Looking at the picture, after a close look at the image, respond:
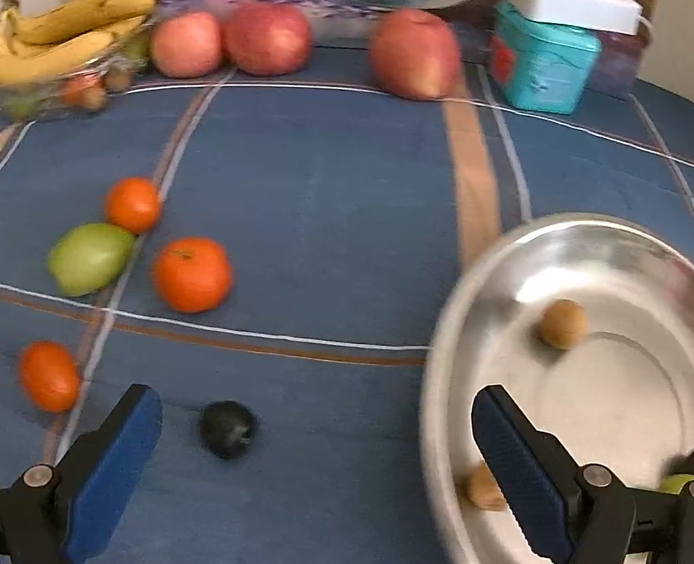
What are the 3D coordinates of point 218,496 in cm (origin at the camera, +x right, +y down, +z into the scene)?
(-5.5, 9.5, 16.0)

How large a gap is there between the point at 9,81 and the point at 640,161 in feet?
1.930

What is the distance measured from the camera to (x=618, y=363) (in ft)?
0.654

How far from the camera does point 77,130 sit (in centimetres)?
29.5

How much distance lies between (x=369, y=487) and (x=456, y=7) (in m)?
0.396

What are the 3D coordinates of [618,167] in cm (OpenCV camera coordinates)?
(22.9, -9.3, 28.6)

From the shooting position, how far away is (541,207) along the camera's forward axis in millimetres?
246

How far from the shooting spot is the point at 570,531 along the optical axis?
0.059 m

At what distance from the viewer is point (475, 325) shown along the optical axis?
19.0cm

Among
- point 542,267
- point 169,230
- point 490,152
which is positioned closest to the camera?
point 542,267

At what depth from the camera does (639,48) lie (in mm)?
311

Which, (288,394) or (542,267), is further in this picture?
(542,267)

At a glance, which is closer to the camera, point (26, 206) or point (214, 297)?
point (214, 297)

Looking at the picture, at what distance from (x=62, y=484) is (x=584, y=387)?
0.737ft

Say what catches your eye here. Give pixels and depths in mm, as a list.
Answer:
- woven blue plaid tabletop (330, 216): 242 mm

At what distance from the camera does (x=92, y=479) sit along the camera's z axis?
64mm

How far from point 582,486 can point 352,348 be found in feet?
0.466

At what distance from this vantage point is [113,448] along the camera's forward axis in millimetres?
75
